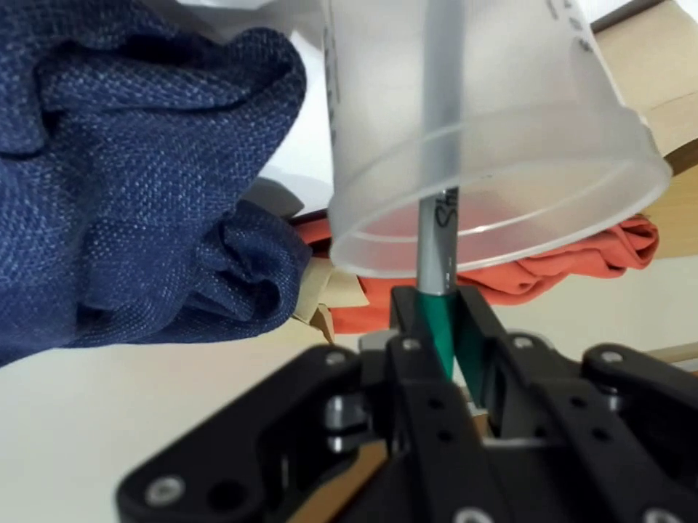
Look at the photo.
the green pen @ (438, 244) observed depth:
163 mm.
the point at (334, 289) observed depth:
442 mm.
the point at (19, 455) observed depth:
610 mm.
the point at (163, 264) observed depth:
289 mm.
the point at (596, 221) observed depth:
173 mm.
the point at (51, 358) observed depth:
642 mm.
